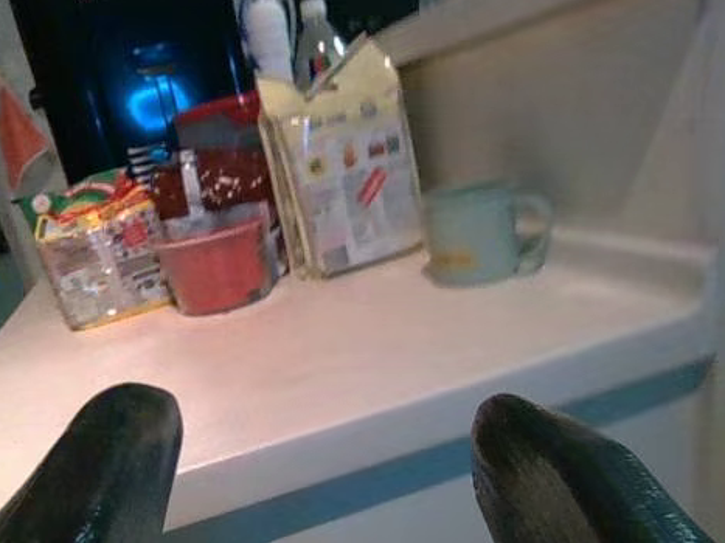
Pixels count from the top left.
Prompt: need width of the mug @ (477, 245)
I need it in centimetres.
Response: 10.6 cm.

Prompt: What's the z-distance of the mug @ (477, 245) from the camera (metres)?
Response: 0.557 m.

